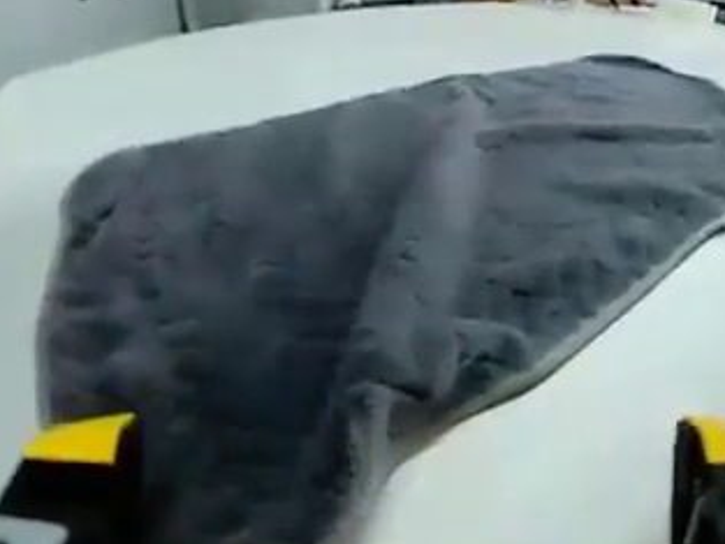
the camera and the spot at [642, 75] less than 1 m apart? yep
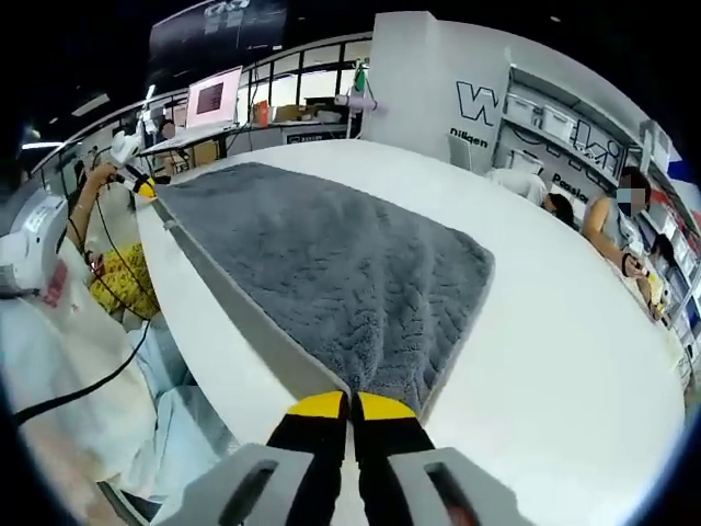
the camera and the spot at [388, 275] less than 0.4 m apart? yep
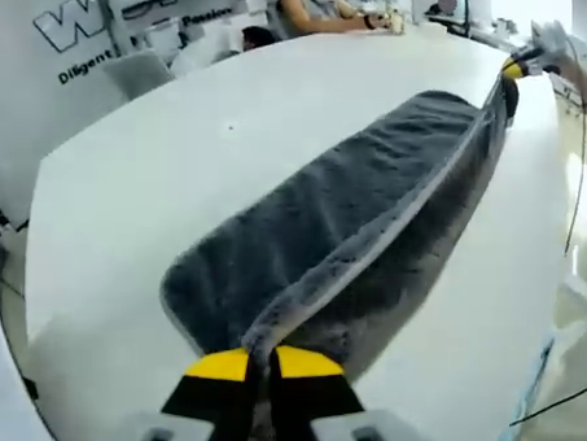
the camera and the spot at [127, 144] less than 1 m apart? yep
